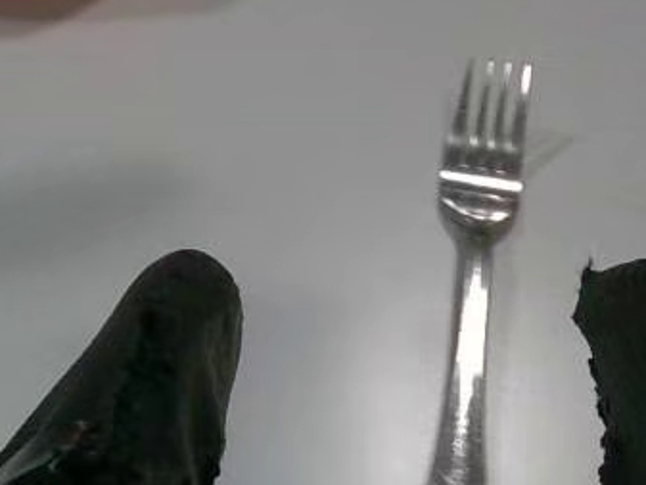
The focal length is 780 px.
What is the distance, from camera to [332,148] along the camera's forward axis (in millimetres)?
242

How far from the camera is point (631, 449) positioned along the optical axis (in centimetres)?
8.6

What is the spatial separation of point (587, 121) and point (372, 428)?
134 mm

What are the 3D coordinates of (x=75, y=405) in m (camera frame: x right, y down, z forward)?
(-0.021, 0.014, 0.069)

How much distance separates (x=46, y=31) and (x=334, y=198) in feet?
0.454

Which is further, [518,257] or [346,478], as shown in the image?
[518,257]

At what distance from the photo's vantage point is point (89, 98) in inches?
10.28

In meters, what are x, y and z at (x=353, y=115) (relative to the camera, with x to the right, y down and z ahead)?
(0.010, -0.041, 0.252)

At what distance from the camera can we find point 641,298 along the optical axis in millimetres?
87

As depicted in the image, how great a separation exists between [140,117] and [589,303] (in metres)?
0.185

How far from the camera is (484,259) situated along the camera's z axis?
0.209 meters

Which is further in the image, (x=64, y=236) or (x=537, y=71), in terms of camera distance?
(x=537, y=71)

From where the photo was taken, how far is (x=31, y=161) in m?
0.238

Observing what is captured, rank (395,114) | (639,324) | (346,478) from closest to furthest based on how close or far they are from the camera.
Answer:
(639,324) < (346,478) < (395,114)

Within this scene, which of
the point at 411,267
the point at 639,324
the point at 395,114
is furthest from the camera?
the point at 395,114

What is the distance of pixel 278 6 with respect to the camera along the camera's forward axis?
301 millimetres

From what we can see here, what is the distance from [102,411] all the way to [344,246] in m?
0.148

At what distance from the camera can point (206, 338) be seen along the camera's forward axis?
89 millimetres

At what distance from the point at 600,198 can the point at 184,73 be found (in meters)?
0.146

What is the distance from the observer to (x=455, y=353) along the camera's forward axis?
0.188m

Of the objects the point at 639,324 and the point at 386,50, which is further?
the point at 386,50

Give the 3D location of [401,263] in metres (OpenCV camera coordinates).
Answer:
(0.021, 0.006, 0.208)
